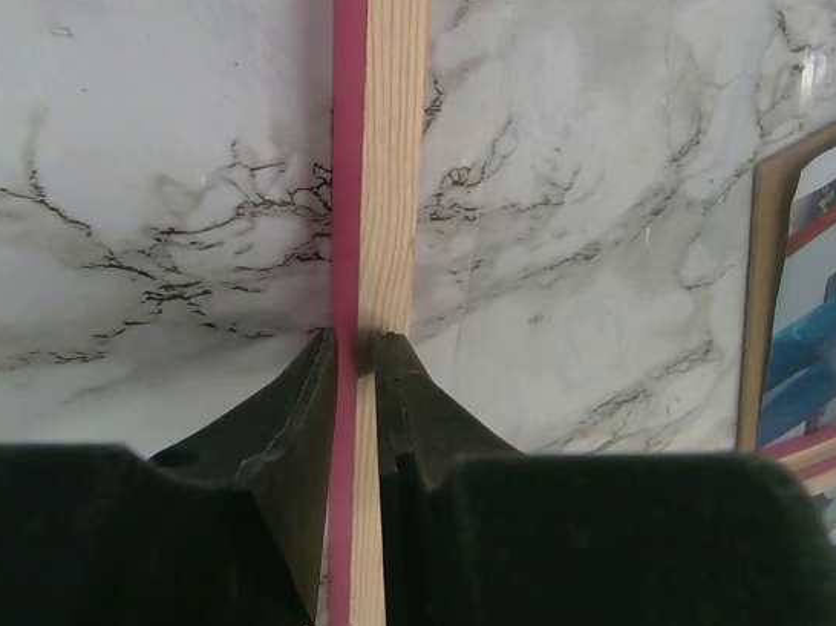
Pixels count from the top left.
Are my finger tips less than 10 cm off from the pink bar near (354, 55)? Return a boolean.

True

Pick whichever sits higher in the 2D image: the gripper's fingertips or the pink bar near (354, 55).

The pink bar near (354, 55)

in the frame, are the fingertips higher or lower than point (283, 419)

Higher

